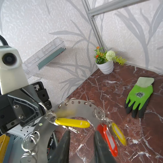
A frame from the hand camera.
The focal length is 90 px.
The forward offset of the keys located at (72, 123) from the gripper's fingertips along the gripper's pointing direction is 3.4 centimeters.
